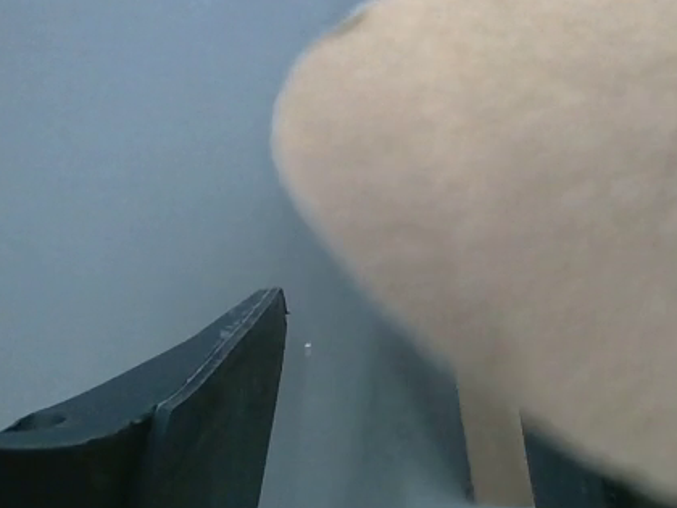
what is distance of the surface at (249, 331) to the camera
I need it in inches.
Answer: 4.7
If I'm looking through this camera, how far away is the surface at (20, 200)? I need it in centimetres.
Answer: 23.2
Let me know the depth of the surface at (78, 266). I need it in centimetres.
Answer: 22.3
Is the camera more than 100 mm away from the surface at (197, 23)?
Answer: Yes.
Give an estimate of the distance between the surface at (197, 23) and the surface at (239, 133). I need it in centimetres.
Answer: 5.7
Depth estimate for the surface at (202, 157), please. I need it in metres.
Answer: 0.239
